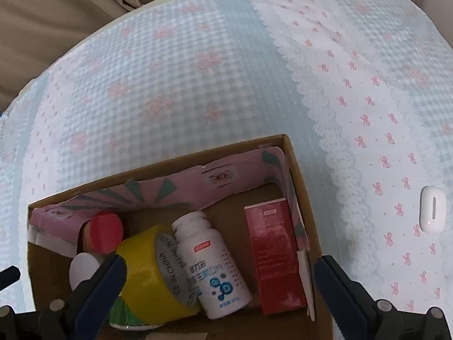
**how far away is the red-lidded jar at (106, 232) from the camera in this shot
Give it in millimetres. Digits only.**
231

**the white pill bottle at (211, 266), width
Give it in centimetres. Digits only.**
4.5

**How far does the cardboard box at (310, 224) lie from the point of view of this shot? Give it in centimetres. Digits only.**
13.3

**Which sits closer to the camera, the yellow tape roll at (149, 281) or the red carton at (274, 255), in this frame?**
yellow tape roll

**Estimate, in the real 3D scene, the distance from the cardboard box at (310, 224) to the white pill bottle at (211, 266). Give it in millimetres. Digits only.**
100

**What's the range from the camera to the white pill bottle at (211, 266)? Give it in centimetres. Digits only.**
19.3

